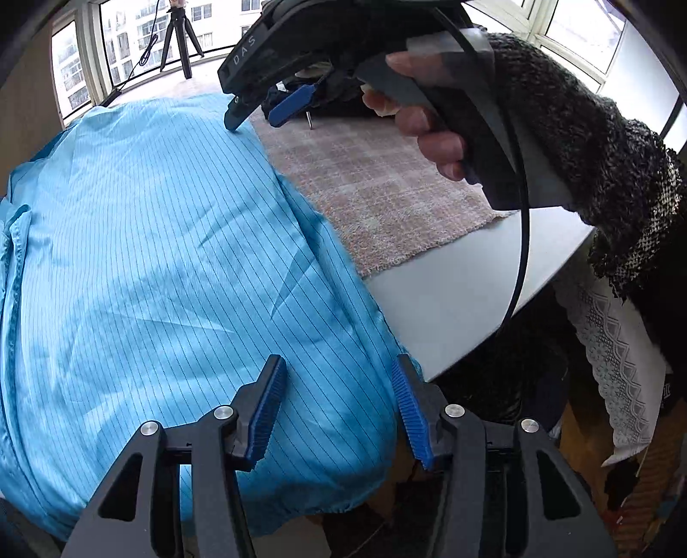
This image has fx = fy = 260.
Depth comparison of the surface at 229,298 and the surface at 376,178: the farther is the surface at 376,178.
Depth comparison of the surface at 296,236 and the surface at 168,144: the farther is the surface at 168,144.
Depth comparison of the surface at 254,293 and the surface at 135,193: the farther is the surface at 135,193.
The surface at 156,335 sits 11.8 centimetres from the camera.
distance from the surface at 254,293 to the surface at 135,193 is roughly 14.6 centimetres
The straight-line distance between the surface at 229,298 and the surface at 156,335 is 4.8 centimetres.
Between the surface at 296,236 and the surface at 376,178, the distance is 10.4 centimetres.
